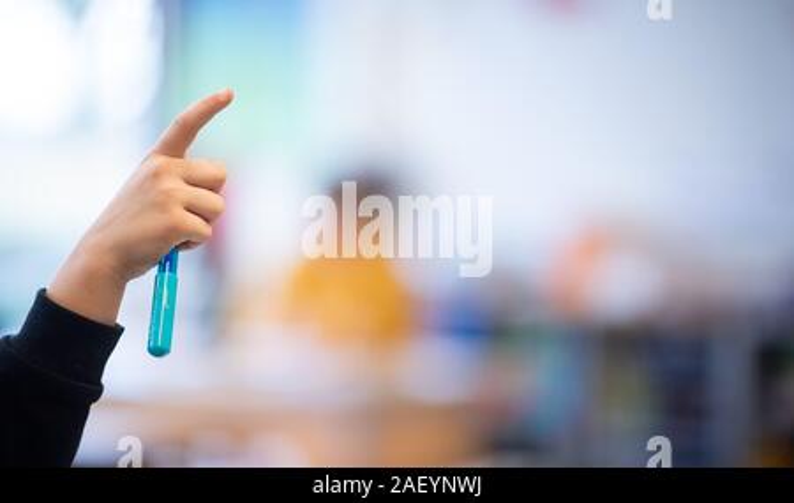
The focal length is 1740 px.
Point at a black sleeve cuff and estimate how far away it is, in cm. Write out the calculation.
Location: (66, 341)
Edge pixels: (23, 325), (108, 357)
Size in the image = √((108 − 23)² + (357 − 325)²) = 91 px
Actual size ≈ 6.0 cm
Depth = focal length × actual size / size in the image = 1740 × 6.0 / 91 = 114.7 cm
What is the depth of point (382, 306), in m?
1.29
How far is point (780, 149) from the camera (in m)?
1.30
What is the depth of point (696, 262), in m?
1.30
